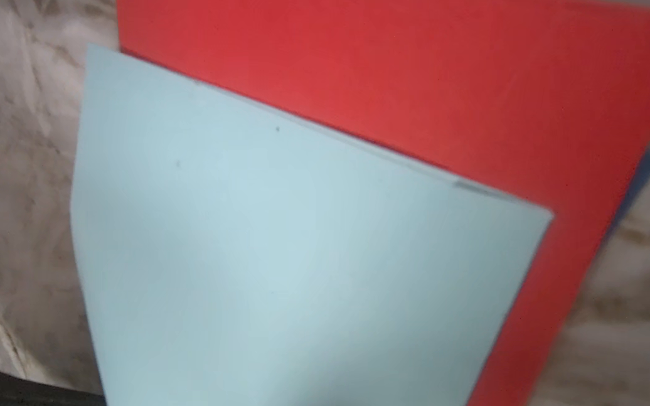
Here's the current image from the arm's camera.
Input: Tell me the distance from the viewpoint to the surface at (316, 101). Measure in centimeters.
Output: 8.8 cm
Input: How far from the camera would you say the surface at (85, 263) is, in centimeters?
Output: 13.8 cm
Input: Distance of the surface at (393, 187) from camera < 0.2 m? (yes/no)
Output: yes
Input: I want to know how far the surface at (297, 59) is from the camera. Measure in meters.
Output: 0.089 m
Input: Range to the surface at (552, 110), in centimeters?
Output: 6.7 cm
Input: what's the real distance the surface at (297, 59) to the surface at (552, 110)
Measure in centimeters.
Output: 4.8 cm
